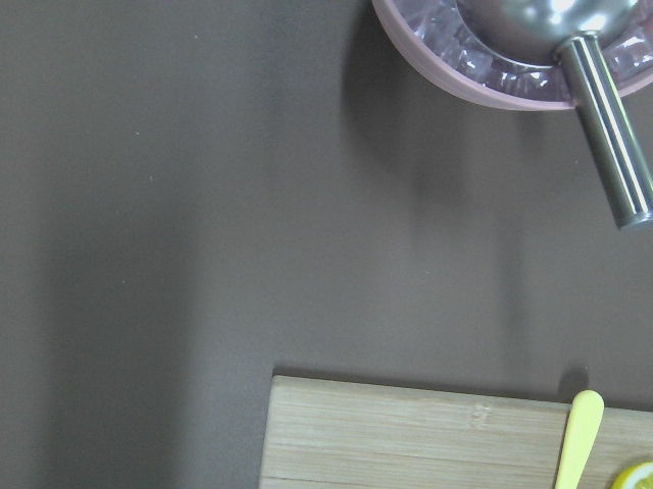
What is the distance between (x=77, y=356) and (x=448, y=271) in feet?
0.85

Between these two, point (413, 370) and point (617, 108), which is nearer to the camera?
point (617, 108)

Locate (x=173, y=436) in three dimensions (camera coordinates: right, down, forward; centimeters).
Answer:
(-10.5, 13.2, 32.1)

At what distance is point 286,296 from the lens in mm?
323

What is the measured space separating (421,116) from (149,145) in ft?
0.60

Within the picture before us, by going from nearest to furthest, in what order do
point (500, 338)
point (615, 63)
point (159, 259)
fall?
point (615, 63) → point (159, 259) → point (500, 338)

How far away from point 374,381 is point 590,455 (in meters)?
0.17

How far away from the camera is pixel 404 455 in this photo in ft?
1.07

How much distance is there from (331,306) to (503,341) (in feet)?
0.41

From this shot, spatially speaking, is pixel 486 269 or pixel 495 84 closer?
pixel 495 84

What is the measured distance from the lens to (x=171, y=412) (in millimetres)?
320

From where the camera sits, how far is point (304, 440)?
1.055 ft

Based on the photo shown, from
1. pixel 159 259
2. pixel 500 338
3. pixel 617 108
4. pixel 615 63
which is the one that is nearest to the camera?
pixel 617 108

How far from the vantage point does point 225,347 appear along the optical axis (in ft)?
1.05

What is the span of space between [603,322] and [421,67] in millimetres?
228

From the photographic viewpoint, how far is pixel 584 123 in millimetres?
228

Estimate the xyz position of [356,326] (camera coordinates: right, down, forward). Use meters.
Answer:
(0.020, 0.058, 0.328)

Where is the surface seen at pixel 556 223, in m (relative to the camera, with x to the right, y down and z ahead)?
(0.163, -0.014, 0.336)

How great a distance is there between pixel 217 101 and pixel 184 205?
0.07 meters

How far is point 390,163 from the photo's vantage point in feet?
1.07

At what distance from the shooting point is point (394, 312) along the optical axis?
329mm

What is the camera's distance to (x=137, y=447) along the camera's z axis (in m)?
0.32

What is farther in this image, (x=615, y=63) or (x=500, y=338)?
(x=500, y=338)
